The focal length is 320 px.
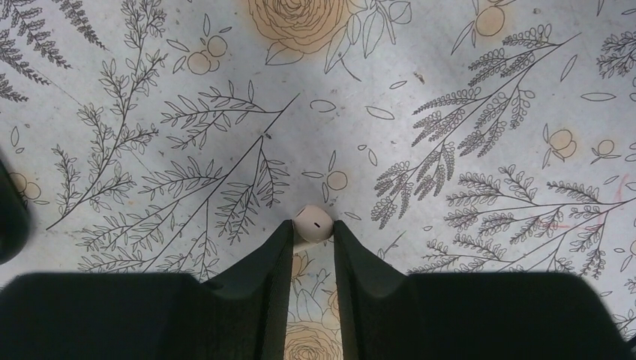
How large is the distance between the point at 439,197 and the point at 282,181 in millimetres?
73

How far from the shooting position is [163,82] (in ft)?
0.447

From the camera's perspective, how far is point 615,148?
140mm

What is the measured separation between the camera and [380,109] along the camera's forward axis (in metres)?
0.138

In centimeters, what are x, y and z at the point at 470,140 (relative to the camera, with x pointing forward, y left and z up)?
(14.0, -6.6, 1.9)

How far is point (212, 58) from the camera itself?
133mm

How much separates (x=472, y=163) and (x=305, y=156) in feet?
0.245

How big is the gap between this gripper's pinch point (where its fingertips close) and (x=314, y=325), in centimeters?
5.8

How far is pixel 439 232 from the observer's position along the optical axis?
153 millimetres

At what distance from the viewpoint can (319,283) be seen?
0.161 meters

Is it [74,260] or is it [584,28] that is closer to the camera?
[584,28]

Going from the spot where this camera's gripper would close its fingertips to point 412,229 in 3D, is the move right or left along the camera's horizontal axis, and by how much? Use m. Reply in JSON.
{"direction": "right", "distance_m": 0.046}

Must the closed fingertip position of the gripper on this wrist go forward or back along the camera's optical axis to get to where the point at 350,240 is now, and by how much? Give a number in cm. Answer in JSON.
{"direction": "back", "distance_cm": 3.4}

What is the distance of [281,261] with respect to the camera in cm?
9.9

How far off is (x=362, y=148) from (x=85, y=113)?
123 mm

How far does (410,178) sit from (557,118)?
67 mm

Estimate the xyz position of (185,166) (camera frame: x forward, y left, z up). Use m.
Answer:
(0.146, 0.061, 0.008)

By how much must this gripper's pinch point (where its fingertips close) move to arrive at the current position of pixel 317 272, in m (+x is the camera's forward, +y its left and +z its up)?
(0.010, -0.001, -0.025)

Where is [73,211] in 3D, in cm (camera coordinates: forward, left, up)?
(15.3, 11.8, -1.4)

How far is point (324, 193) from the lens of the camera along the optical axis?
0.148m

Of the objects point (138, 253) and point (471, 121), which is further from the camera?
point (138, 253)

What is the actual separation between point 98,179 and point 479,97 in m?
0.174

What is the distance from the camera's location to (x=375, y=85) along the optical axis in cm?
13.5
